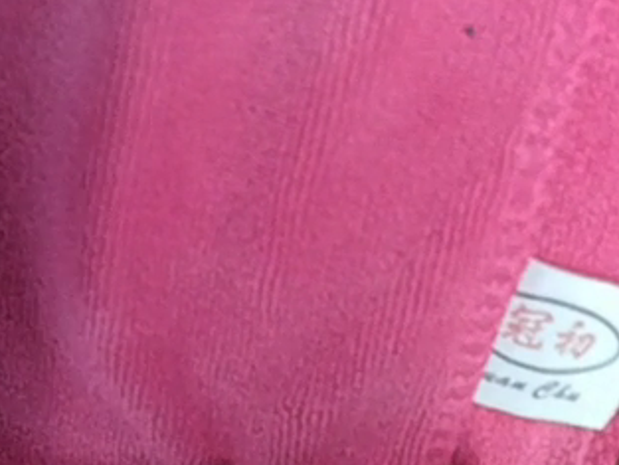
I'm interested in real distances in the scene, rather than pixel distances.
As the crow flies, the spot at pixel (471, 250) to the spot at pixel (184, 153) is 3.8cm.
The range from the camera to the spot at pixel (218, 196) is 8.5cm.
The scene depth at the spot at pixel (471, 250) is 8.2cm.
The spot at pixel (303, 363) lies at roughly 9.1cm from the camera.
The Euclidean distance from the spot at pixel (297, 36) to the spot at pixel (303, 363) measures 4.4cm.
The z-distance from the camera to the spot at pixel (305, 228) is 8.5cm.
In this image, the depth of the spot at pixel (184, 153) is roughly 8.3cm.
